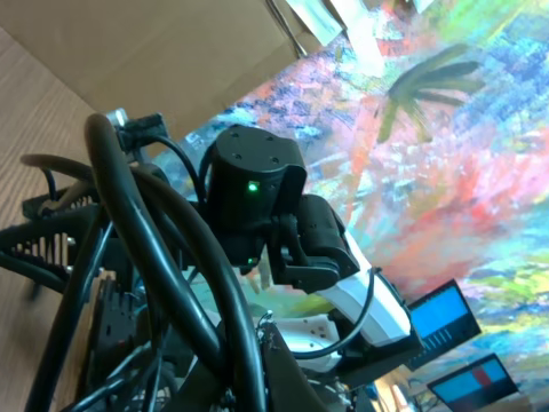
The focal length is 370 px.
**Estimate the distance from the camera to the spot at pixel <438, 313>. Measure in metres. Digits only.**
1.405

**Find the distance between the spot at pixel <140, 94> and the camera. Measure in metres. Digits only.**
0.792

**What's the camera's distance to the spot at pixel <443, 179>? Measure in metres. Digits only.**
1.088

